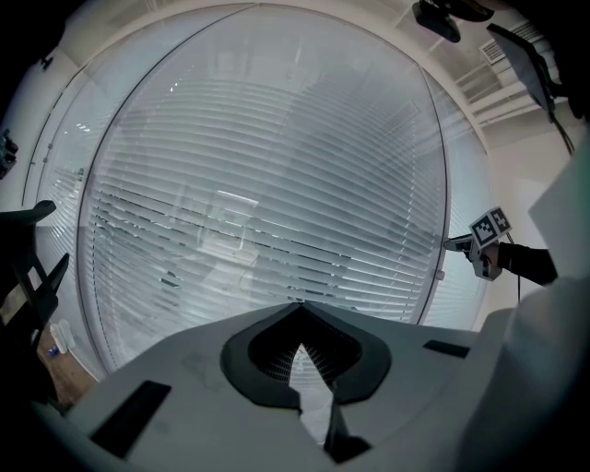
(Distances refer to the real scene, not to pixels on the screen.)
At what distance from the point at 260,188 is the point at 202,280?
201 mm

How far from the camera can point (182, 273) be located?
0.700ft

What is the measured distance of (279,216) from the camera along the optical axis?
24.5cm

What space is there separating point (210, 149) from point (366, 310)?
488 millimetres

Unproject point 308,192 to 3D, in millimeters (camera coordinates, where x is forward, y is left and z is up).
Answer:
(252, -22, 82)

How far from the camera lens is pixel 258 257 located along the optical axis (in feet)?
0.792

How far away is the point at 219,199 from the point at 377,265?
1.158 feet

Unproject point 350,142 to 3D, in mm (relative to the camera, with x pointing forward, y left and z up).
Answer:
(263, -119, 207)

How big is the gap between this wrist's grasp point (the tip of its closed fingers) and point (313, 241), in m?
0.158

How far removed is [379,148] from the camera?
28.3 centimetres

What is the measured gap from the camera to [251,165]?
9.08 inches

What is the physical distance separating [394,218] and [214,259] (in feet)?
1.314

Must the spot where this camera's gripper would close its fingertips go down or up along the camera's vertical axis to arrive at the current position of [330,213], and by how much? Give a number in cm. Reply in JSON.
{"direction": "up", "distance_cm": 9.7}

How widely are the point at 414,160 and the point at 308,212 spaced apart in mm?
389

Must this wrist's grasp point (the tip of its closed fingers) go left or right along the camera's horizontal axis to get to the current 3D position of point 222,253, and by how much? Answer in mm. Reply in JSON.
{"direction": "left", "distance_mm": 140}

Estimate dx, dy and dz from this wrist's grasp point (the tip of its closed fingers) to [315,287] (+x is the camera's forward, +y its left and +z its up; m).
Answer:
(0.155, -0.030, -0.049)

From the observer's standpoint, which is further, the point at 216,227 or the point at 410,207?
the point at 410,207

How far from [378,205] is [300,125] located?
24.1 cm

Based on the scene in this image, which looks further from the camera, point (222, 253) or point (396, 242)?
point (396, 242)

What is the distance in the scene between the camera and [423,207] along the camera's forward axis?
0.328 m

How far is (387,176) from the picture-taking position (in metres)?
0.289

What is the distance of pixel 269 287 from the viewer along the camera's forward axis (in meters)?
0.248

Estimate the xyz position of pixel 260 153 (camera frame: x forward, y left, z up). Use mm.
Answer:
(232, 67, 153)

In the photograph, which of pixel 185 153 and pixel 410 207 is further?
pixel 410 207

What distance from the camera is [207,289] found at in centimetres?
22.3
